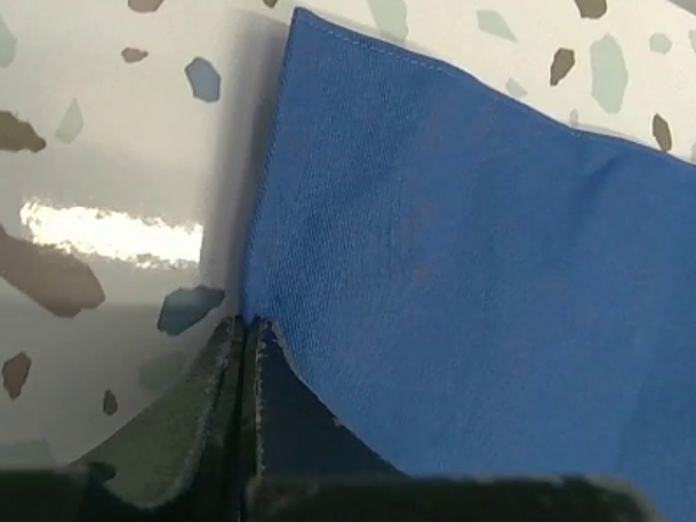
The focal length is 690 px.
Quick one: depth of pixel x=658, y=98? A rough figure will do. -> 230 mm
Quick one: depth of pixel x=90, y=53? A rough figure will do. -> 129 mm
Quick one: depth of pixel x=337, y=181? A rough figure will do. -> 157 mm
